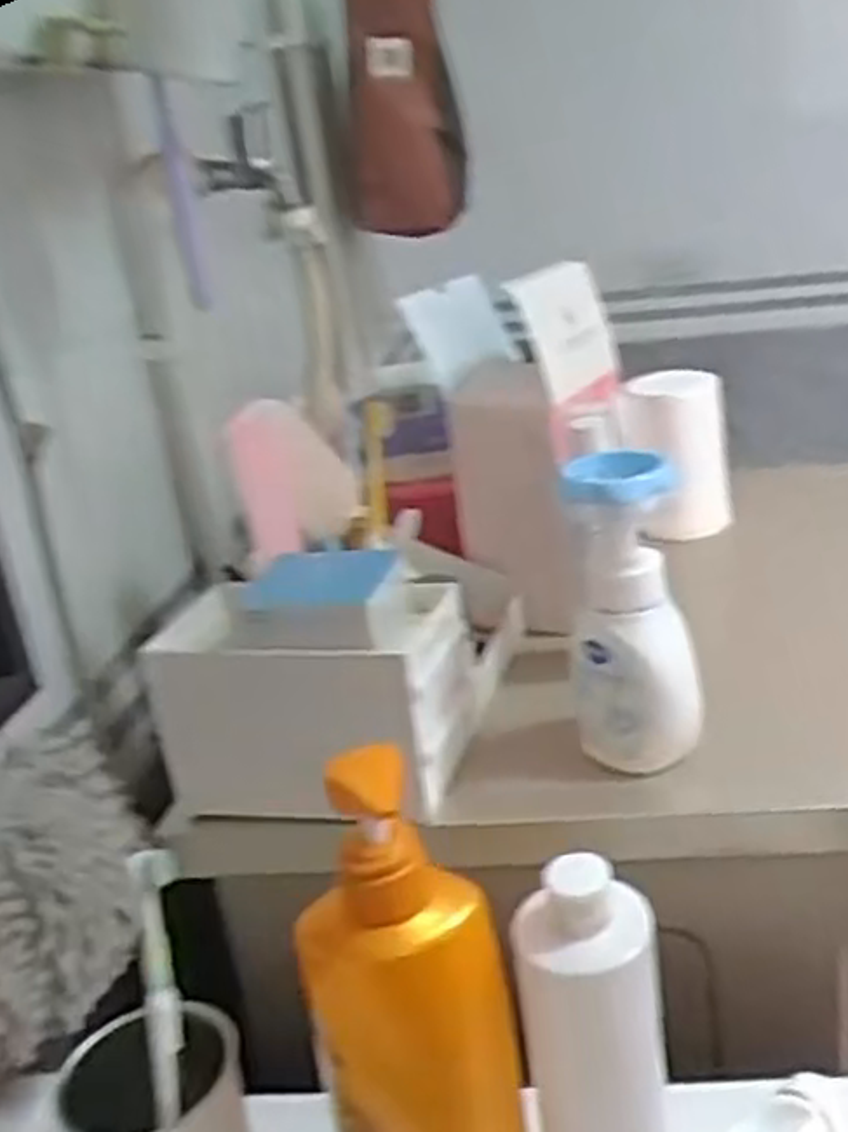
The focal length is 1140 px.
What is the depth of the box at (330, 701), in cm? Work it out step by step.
Opposite edges: (141, 649), (515, 649)
Physical size ~ 22.6 cm
Size in the image = 515 - 141 = 374 px
Distance from the camera = focal length * physical size / size in the image = 1140 * 22.6 / 374 = 68.9 cm
